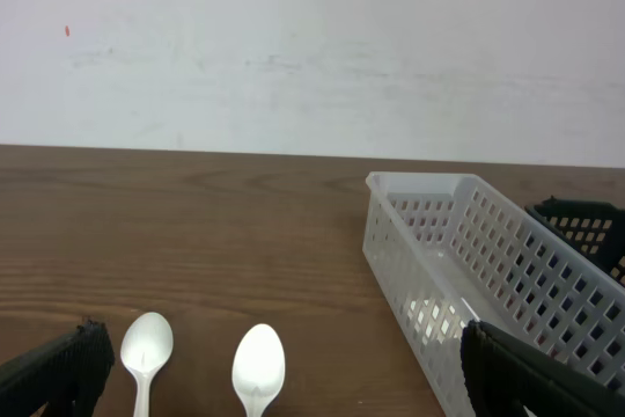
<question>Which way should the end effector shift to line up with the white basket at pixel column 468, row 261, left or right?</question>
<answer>Right, I think.</answer>
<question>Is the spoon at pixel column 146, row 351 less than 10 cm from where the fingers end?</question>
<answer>nope</answer>
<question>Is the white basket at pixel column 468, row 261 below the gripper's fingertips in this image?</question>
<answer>Nope.</answer>
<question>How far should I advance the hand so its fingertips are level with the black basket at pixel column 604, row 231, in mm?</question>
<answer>About 260 mm.</answer>
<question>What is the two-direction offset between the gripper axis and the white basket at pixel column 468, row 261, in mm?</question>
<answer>It's 201 mm right and 155 mm down.</answer>
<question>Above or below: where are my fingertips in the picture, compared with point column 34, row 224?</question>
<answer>In the picture, the fingertips are below point column 34, row 224.</answer>
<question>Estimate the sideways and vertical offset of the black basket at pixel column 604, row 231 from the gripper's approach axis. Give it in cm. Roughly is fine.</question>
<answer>Go 33 cm right and 11 cm down.</answer>
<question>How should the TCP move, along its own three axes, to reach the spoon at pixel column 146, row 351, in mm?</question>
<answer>The gripper should go 99 mm left, 144 mm down and 131 mm forward.</answer>
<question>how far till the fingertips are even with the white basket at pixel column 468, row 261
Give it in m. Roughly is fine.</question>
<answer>Around 0.27 m forward.</answer>
